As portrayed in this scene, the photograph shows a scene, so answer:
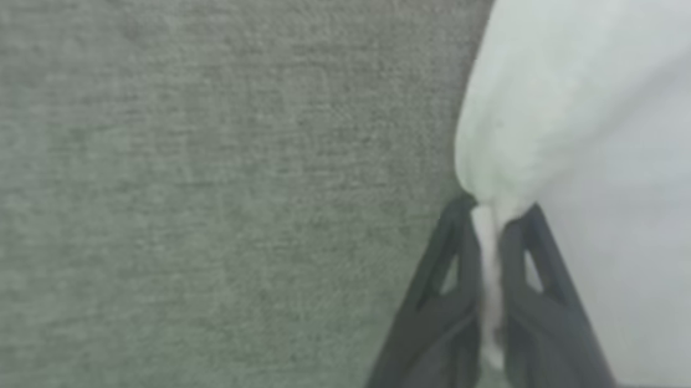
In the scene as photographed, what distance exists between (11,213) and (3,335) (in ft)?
0.07

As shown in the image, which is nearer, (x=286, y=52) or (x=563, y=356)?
(x=563, y=356)

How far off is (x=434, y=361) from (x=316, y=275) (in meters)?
0.04

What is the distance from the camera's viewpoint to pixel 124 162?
109mm

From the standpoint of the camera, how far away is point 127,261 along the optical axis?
0.369ft

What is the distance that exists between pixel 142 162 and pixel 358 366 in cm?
5.0

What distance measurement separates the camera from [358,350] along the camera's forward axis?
115 mm

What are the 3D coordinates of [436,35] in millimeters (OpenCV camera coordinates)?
(15, -26, 101)

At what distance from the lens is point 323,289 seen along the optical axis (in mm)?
112

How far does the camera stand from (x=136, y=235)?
111mm

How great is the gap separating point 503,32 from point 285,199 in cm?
4.6

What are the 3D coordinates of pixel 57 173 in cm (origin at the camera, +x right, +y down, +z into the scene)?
(-4.4, -0.3, 11.0)

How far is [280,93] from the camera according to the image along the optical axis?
105 millimetres

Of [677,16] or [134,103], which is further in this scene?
[134,103]

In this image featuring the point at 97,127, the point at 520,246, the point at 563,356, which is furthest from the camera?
the point at 97,127

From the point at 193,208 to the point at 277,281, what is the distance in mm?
18

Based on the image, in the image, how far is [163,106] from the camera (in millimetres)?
106

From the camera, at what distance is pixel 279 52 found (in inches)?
4.07

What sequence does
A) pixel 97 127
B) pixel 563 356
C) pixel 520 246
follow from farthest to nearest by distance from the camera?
pixel 97 127 → pixel 520 246 → pixel 563 356

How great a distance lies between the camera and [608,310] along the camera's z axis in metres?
0.11

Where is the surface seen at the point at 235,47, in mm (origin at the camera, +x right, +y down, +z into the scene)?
(-17, -23, 103)

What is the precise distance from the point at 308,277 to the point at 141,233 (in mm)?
27
